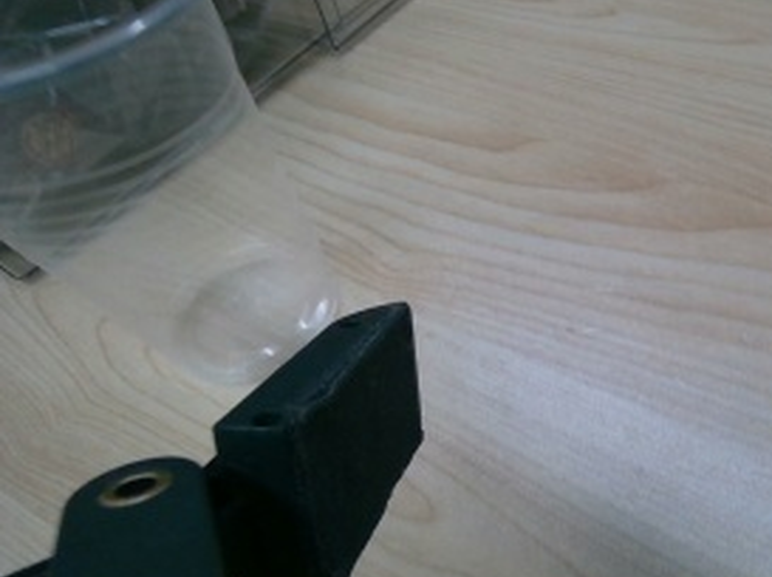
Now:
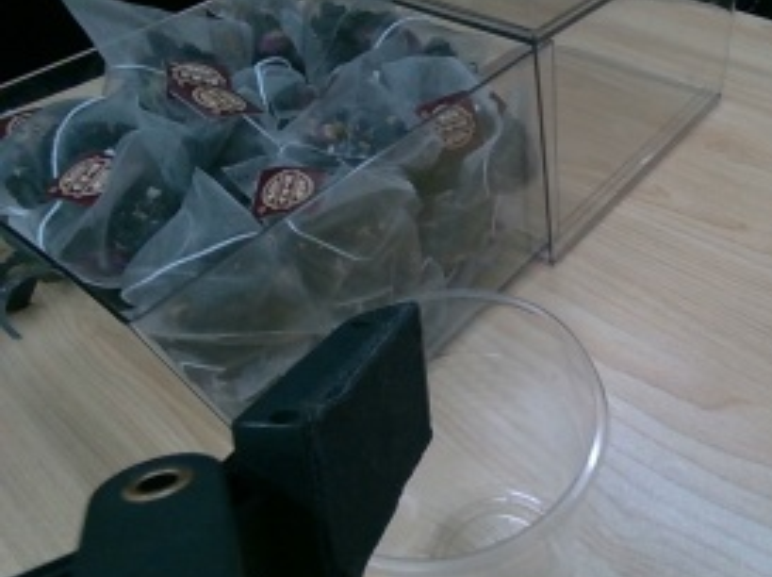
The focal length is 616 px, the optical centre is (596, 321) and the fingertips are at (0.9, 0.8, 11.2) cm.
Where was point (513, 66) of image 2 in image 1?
out of view
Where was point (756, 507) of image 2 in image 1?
[546, 225]
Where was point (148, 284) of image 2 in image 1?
out of view
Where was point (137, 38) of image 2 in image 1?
out of view
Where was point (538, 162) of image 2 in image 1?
out of view
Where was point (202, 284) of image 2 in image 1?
out of view
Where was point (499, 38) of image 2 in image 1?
out of view
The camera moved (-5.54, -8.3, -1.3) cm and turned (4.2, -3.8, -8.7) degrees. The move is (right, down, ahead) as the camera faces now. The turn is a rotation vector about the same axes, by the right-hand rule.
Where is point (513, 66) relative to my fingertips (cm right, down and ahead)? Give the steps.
Match in image 1: out of view, so can't triangulate
Depth by eye ~ 21.1 cm
Right of the camera = (x - centre x) * depth / focal length = (513 - 596) * 21.1 / 616 = -2.8 cm
Down from the camera = (y - centre y) * depth / focal length = (66 - 321) * 21.1 / 616 = -8.7 cm
Offset = (right, down, depth) - fingertips = (-2.8, -8.7, 21.1) - (0.9, 0.8, 11.2) = (-3.7, -9.5, 9.9) cm
Would the fingertips close on that exact spot? no
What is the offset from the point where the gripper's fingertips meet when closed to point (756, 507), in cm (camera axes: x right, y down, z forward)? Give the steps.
Match in image 1: (546, 225)
Lens distortion: small
Without the rotation = (546, 225) rotated by (-4.2, 3.8, 8.7) degrees = (599, 268)
Disparity in y = 268 - 507 = -239 px
Pixels from centre = 268 - 321 = -53 px
Depth = (focal length * move down - pixels from centre * move ahead) / disparity = (616 * (-8.3) - (-53) * (-1.3)) / (-239) = (-5112.8 - 68.9) / (-239) = -5181.7 / (-239) = 21.7 cm
Right of the camera = (x - centre x) * depth / focal length = (756 - 596) * 21.7 / 616 = 5.6 cm
Down from the camera = (y - centre y) * depth / focal length = (507 - 321) * 21.7 / 616 = 6.6 cm
Offset = (right, down, depth) - fingertips = (5.6, 6.6, 21.7) - (0.9, 0.8, 11.2) = (4.7, 5.8, 10.5) cm
Would the fingertips close on that exact spot? no
